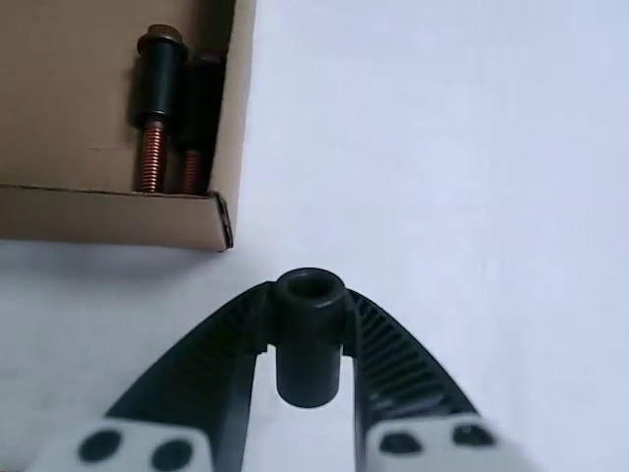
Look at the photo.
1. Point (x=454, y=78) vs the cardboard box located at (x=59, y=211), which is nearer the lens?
The cardboard box located at (x=59, y=211).
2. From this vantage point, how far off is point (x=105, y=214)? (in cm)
Approx. 15.2 cm.
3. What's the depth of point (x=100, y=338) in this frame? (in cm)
Approx. 16.3 cm.
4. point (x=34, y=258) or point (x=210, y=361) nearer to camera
Point (x=210, y=361).
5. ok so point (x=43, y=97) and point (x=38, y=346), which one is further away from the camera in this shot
Point (x=43, y=97).
